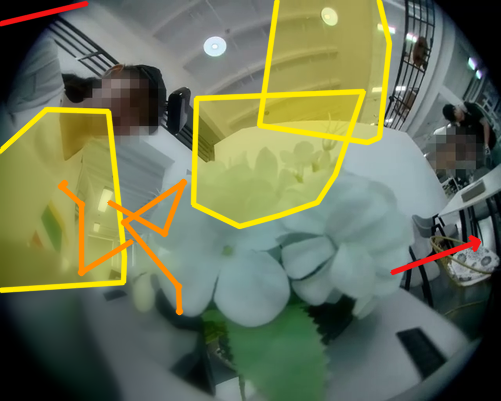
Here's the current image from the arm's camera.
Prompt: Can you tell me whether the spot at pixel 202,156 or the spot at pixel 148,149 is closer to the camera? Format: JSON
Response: {"estimate": "spot at pixel 148,149"}

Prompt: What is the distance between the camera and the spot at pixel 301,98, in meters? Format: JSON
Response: {"estimate_m": 4.09}

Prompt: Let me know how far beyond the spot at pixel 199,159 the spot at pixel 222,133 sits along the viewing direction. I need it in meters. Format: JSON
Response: {"estimate_m": 1.78}

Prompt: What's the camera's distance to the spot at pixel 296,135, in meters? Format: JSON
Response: {"estimate_m": 1.92}

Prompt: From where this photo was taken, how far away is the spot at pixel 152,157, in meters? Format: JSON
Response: {"estimate_m": 1.22}

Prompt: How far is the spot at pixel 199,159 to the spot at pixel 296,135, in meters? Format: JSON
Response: {"estimate_m": 1.81}

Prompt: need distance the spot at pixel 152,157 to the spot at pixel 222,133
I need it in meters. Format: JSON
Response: {"estimate_m": 3.16}

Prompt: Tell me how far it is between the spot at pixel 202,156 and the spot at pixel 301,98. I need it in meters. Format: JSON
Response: {"estimate_m": 5.16}

